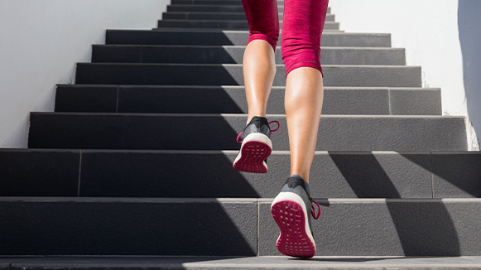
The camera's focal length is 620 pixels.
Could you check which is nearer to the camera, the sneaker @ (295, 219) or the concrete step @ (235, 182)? sneaker
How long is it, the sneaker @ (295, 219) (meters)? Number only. 0.226
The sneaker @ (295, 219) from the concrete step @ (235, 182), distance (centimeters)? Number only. 75.6
